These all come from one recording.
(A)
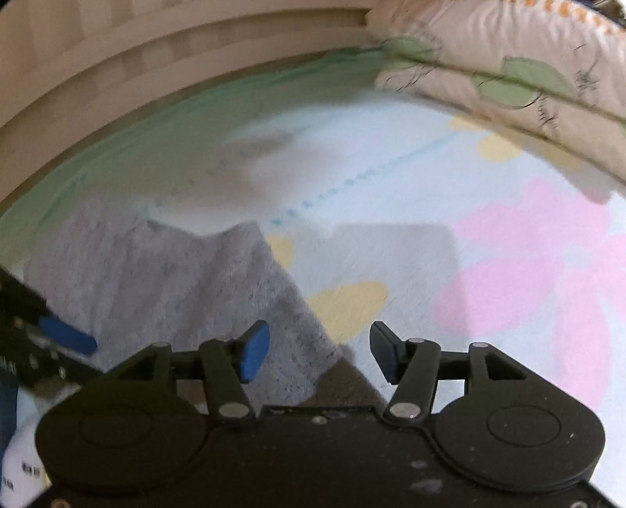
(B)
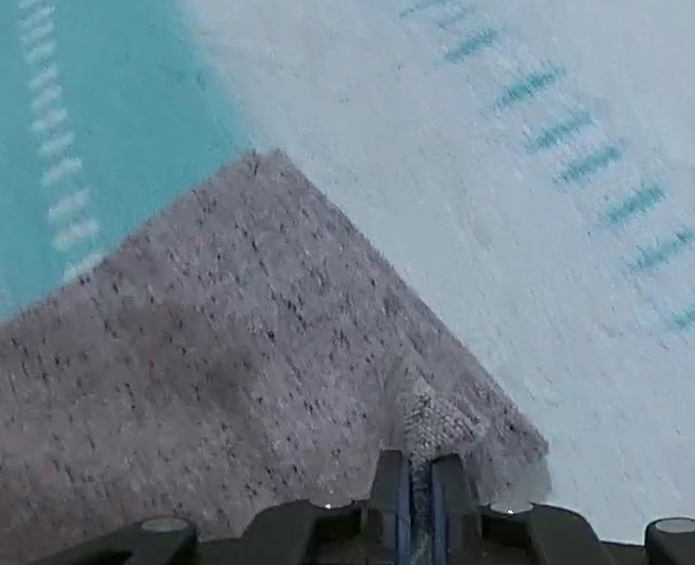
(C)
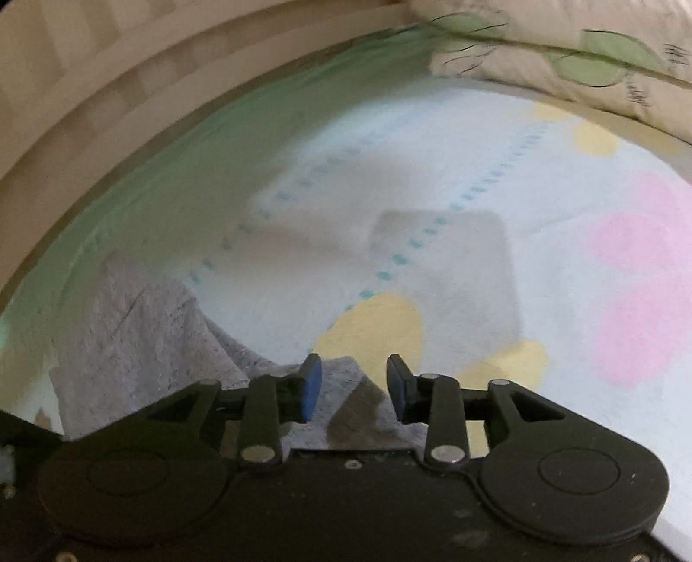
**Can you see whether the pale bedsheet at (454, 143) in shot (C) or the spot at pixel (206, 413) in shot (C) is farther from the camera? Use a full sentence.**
Between the pale bedsheet at (454, 143) in shot (C) and the spot at pixel (206, 413) in shot (C), the object deeper in the scene is the pale bedsheet at (454, 143) in shot (C).

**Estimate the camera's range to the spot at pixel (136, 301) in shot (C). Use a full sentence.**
The picture puts the spot at pixel (136, 301) in shot (C) at a depth of 212 millimeters.

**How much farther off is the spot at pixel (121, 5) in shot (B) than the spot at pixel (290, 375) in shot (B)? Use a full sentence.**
Measured from the camera, the spot at pixel (121, 5) in shot (B) sits behind the spot at pixel (290, 375) in shot (B) by 146 millimeters.

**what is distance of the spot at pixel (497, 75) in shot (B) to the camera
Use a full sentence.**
The range from the camera to the spot at pixel (497, 75) in shot (B) is 249 millimeters.

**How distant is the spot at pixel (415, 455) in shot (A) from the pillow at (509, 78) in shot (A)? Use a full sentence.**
The distance of the pillow at (509, 78) in shot (A) from the spot at pixel (415, 455) in shot (A) is about 544 millimeters.

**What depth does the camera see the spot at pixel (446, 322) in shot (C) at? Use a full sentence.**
The spot at pixel (446, 322) in shot (C) is at a depth of 176 millimeters.

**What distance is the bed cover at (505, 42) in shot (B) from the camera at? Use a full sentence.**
The distance between the camera and the bed cover at (505, 42) in shot (B) comes out to 257 millimeters.

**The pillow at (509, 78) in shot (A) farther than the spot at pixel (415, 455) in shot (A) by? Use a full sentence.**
The front-to-back separation from the spot at pixel (415, 455) in shot (A) back to the pillow at (509, 78) in shot (A) is 296 millimeters.

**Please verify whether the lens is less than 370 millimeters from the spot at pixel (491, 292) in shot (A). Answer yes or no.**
yes

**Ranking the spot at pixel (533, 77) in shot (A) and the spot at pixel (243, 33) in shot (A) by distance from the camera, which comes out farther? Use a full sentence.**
Checking the spot at pixel (533, 77) in shot (A) against the spot at pixel (243, 33) in shot (A), the farther from the camera turns out to be the spot at pixel (243, 33) in shot (A).

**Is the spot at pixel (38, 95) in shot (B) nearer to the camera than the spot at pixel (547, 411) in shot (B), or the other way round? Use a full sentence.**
Between the spot at pixel (547, 411) in shot (B) and the spot at pixel (38, 95) in shot (B), the one more in the foreground is the spot at pixel (547, 411) in shot (B).

